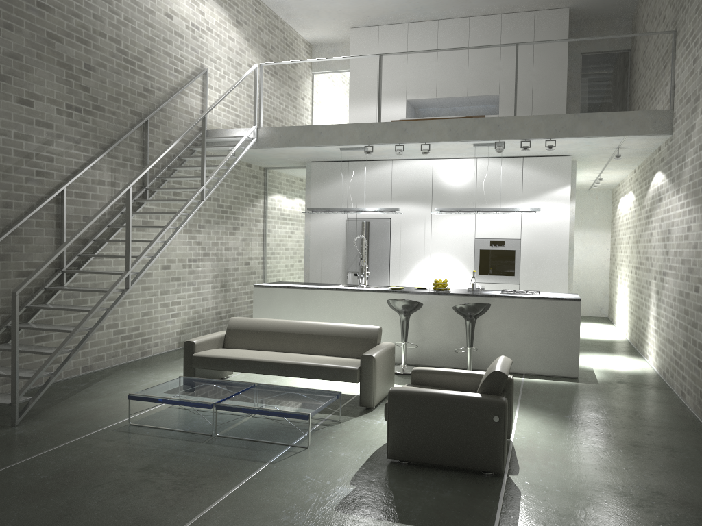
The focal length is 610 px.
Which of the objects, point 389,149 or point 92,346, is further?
point 389,149

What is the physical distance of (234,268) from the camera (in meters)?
10.4

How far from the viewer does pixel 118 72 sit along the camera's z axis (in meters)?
7.49

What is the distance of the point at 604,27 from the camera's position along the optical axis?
1166 centimetres

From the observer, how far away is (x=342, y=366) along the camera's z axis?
5.81 metres

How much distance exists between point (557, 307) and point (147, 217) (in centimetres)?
541

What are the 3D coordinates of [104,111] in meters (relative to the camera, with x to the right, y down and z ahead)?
(-2.95, -1.81, 7.28)

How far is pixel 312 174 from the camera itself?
34.2 ft

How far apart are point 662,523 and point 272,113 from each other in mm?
9834

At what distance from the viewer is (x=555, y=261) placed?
364 inches

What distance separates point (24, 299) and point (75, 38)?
295 cm

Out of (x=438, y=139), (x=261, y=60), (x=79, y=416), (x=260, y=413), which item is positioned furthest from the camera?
(x=261, y=60)

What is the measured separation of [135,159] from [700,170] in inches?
256

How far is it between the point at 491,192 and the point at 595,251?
20.0ft

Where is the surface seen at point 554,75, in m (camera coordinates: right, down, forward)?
(3.75, -3.45, 11.19)

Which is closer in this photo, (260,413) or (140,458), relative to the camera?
(140,458)

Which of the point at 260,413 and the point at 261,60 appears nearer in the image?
the point at 260,413

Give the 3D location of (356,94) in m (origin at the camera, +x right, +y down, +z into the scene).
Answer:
(0.12, -3.44, 12.37)

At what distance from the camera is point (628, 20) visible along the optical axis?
11523mm

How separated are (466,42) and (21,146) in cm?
840

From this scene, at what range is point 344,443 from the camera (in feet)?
15.8

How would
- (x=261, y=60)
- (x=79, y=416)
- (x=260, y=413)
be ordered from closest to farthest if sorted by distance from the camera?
(x=260, y=413) < (x=79, y=416) < (x=261, y=60)

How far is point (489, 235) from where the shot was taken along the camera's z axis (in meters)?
9.54
